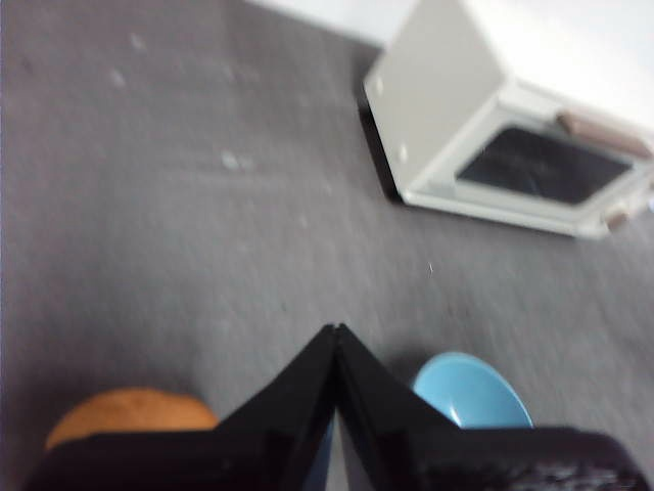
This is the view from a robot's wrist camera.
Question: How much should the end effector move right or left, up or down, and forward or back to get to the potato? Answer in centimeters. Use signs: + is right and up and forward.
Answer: (-11.2, -10.2, 9.8)

